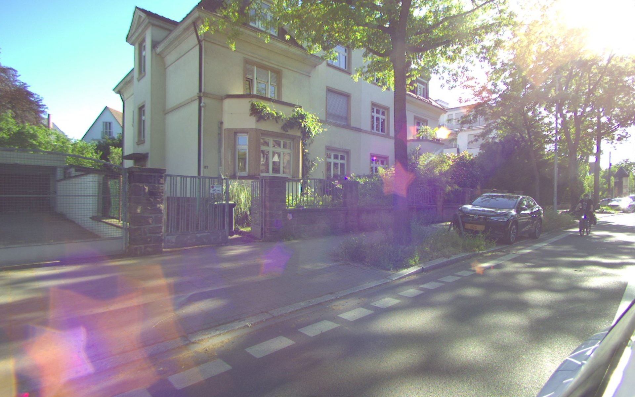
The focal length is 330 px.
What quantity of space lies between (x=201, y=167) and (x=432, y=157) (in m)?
14.7

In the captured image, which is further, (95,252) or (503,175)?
(503,175)

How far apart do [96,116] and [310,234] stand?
56.5 m

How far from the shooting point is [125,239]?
6.96 m

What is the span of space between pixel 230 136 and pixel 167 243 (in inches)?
266

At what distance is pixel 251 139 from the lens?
1332 centimetres

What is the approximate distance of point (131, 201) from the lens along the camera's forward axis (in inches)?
275

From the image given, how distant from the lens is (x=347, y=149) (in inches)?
749

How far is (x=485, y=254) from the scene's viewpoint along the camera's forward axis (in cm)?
864

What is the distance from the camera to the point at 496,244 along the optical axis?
1024 cm

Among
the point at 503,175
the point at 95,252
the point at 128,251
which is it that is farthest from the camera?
the point at 503,175

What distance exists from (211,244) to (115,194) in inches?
98.0

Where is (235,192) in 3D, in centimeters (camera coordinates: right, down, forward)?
(-288, -9, 1219)

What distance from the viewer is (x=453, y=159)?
24270 millimetres

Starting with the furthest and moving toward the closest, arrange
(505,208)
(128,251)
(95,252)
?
1. (505,208)
2. (128,251)
3. (95,252)

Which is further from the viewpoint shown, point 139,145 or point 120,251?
point 139,145

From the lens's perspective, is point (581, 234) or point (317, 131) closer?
point (581, 234)

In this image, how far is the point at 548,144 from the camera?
3164 centimetres

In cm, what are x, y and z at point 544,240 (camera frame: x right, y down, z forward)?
(805, 153, 1144)

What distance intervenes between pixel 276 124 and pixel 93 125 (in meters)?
52.5

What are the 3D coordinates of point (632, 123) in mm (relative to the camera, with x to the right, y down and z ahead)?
(28141, -6017, 28916)

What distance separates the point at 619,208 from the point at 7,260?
4356cm

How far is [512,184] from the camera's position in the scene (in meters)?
25.8
